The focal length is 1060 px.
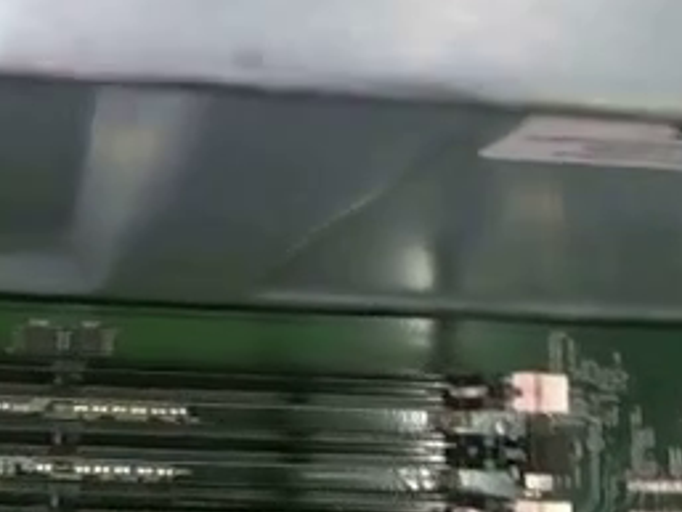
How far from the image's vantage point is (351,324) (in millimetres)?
195

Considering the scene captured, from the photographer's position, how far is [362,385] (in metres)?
0.194

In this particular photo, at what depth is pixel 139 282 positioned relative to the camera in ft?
0.555

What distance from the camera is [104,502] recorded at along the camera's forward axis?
0.585 ft

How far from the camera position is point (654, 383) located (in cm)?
21.2

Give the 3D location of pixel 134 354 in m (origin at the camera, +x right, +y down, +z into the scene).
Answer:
(-0.037, 0.017, 0.184)

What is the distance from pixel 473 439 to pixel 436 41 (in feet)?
0.524

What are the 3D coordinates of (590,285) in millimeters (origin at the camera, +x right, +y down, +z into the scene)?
(37, 4, 169)

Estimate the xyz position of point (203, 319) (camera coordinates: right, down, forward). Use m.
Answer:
(-0.025, 0.011, 0.188)

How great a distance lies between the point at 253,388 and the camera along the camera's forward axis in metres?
0.188

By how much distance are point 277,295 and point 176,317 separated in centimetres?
2.1

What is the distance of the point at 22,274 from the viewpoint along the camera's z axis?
16.5 cm

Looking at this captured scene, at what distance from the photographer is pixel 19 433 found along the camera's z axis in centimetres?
17.6

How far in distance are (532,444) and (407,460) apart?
0.87 inches

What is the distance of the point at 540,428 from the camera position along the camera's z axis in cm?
18.6

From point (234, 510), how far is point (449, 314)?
0.172 ft
